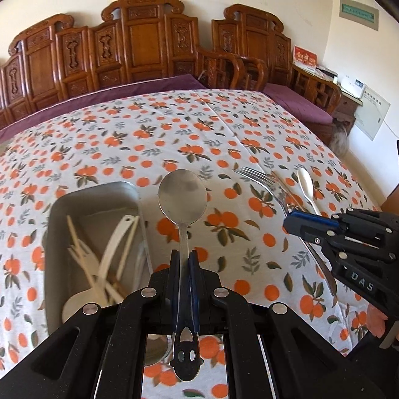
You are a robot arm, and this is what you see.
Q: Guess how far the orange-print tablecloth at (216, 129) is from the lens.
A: I'd estimate 0.418 m.
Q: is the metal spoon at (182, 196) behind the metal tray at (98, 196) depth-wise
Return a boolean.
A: False
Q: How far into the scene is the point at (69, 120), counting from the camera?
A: The depth is 0.439 m.
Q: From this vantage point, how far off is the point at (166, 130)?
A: Depth: 0.398 m.
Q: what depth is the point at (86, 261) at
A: Roughly 0.188 m.
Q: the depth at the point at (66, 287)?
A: Close to 0.171 m.
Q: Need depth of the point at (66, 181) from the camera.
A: Close to 0.285 m.
